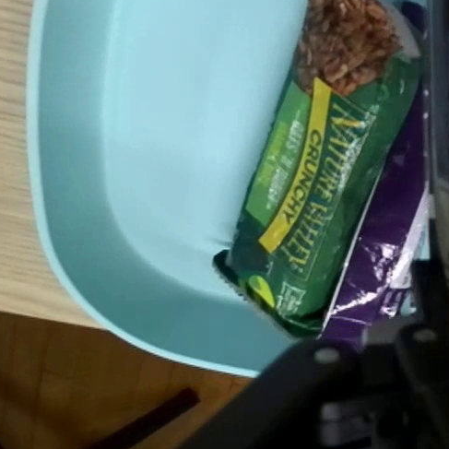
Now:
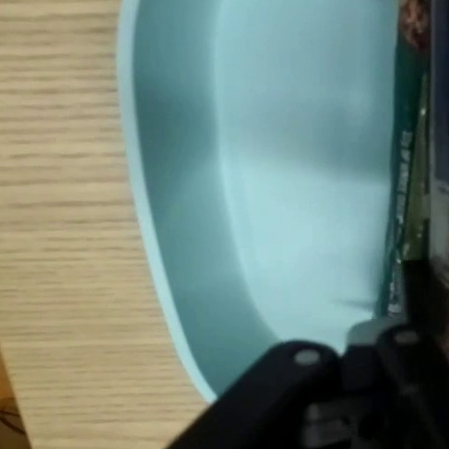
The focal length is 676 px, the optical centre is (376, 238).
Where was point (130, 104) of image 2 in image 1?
[37, 36]
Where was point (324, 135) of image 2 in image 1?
[189, 93]
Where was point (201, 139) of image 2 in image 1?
[91, 71]
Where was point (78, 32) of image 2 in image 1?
out of view
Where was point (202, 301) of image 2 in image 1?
[66, 195]
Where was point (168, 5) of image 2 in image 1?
out of view
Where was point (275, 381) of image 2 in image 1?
on the gripper
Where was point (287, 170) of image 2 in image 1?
[155, 111]
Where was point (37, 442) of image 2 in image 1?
out of view
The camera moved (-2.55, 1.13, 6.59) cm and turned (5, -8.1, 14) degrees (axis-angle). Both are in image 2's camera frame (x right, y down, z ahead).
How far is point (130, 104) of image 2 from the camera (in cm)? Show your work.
Same point in image 1: (37, 36)
Lens distortion: small
With the camera's turn undone = (37, 36) rotated by (-5, 8.1, -14) degrees = (125, 178)
Parallax in y = 178 - 104 = 74 px
Pixels from centre = 178 - 238 = -60 px
Depth = (focal length · move down - pixels from centre · move ahead) / parallax = (676 · 1.13 - (-60) · 6.59) / 74 = (763.88 - (-395.4)) / 74 = 1159.28 / 74 = 15.7 cm
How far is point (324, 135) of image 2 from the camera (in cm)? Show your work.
Same point in image 1: (189, 93)
Lens distortion: small
With the camera's turn undone = (189, 93) rotated by (-5, 8.1, -14) degrees = (268, 193)
Parallax in y = 193 - 135 = 58 px
Pixels from centre = 193 - 238 = -45 px
Depth = (focal length · move down - pixels from centre · move ahead) / parallax = (676 · 1.13 - (-45) · 6.59) / 58 = (763.88 - (-296.55)) / 58 = 1060.43 / 58 = 18.3 cm
